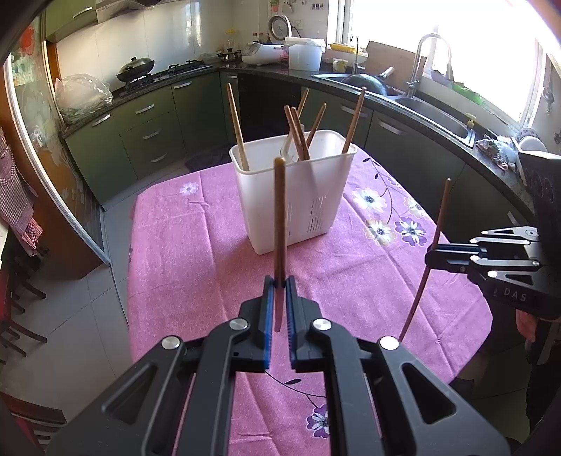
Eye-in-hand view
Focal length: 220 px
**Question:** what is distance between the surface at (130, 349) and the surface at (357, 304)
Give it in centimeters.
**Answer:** ~33.3 cm

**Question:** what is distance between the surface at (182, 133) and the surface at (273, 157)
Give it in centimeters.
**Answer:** ~159.7 cm

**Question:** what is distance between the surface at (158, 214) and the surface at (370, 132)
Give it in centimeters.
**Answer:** ~79.8 cm

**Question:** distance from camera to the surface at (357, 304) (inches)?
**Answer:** Around 10.8 in.

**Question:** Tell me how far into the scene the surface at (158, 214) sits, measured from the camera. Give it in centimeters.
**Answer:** 38.3 cm.

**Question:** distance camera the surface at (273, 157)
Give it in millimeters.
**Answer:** Close to 261 mm.

